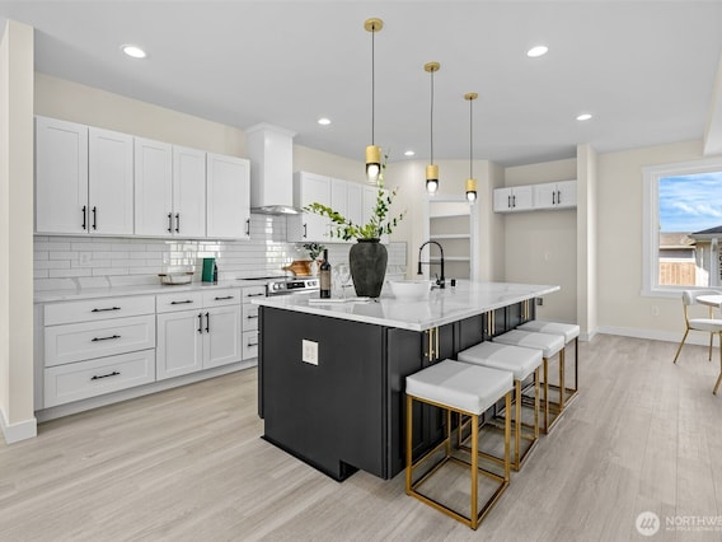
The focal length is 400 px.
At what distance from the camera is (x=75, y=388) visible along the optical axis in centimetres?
290

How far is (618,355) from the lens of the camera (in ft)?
15.8

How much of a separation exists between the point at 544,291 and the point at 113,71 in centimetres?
400

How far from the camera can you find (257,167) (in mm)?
4634

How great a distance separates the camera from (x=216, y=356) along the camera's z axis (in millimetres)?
3762

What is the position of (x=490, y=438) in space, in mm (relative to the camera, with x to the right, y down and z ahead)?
(857, 1117, 2681)

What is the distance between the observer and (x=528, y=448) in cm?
250

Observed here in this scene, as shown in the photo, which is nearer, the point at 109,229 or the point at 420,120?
the point at 109,229

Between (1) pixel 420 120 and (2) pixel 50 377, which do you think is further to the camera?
(1) pixel 420 120

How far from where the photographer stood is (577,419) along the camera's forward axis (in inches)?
117

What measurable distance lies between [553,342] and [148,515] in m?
2.62

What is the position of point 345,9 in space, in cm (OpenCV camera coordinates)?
(-10, -162, 246)

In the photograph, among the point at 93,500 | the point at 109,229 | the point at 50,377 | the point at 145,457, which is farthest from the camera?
the point at 109,229

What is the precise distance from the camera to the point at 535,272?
6.73 m

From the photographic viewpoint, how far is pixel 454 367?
85.6 inches

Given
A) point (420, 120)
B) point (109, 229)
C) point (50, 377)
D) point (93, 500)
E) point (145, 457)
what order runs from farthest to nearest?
point (420, 120), point (109, 229), point (50, 377), point (145, 457), point (93, 500)

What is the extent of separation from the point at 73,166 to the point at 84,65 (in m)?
0.81

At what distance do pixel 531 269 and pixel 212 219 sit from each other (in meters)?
5.17

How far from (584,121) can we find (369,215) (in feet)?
9.89

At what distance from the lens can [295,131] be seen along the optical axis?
4800mm

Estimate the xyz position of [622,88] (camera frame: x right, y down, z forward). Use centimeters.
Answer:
(238, -167, 371)

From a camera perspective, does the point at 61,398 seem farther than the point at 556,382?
No

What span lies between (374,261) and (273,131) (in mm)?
2842
